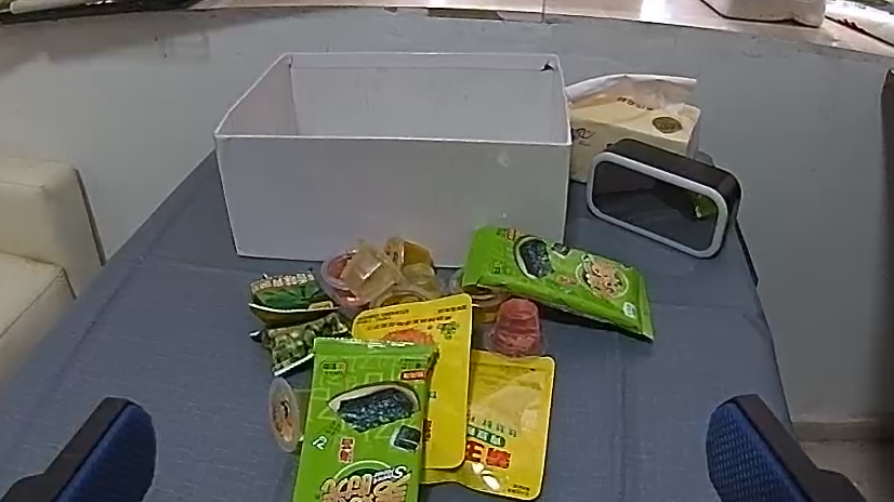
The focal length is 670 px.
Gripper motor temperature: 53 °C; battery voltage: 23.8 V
Looking at the empty white box near (395, 158), how wide is it, in mm? Leave out the unit. 283
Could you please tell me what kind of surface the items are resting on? They are resting on a table covered with a grey-blue cloth.
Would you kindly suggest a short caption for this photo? Assorted snacks beside a white box
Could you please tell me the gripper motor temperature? The gripper motor temperature is 53 °C.
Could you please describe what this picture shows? Green and yellow snack packets and small jelly cups are piled in front of an open white box on a cloth-covered table, with a tissue pack and a dark device with a pale rim behind them.
